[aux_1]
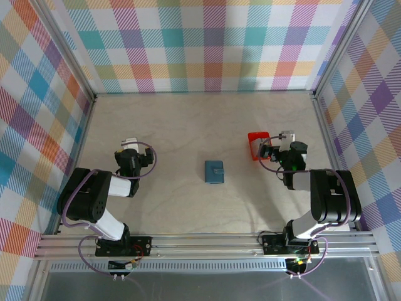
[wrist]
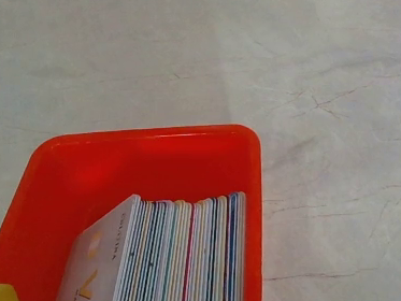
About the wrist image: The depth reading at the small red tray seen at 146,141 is 0.17 m.
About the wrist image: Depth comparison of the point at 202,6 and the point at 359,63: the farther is the point at 202,6.
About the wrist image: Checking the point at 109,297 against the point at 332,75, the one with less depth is the point at 109,297.
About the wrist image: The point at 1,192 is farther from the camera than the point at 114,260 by 0.08 m.
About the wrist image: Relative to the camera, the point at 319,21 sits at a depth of 0.27 m.
